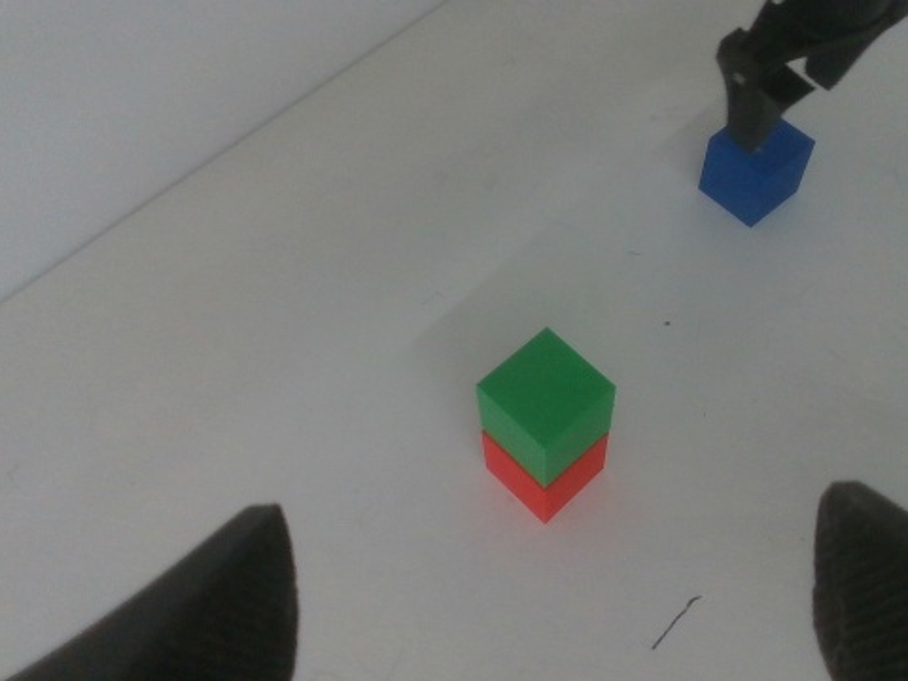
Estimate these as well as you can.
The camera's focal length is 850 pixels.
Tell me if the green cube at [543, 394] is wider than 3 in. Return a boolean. false
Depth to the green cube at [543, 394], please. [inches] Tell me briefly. Roughly 16.2 in.
